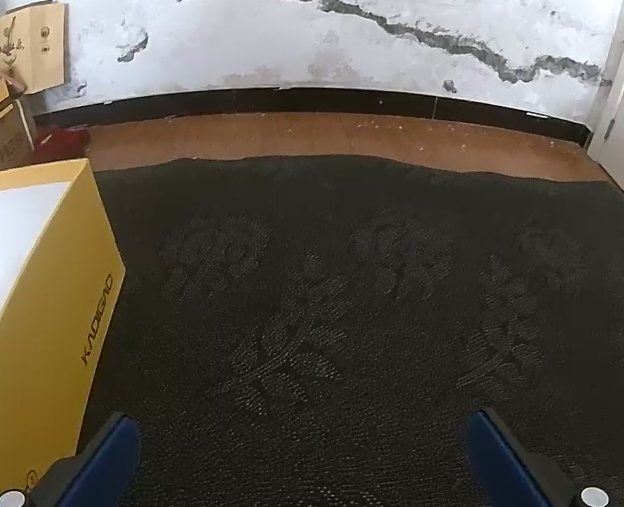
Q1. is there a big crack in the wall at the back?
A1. yes, a long jagged crack runs across the upper part of the wall.

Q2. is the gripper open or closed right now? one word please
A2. open

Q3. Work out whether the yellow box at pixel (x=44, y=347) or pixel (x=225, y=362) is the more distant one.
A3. pixel (x=225, y=362)

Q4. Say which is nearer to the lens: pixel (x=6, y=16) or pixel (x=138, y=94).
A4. pixel (x=6, y=16)

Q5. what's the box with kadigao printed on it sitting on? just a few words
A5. a dark patterned mat

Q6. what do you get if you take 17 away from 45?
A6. 45 minus 17 is 28.

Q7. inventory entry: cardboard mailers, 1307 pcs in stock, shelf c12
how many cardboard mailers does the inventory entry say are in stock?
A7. the entry lists 1307 pcs of cardboard mailers in stock.

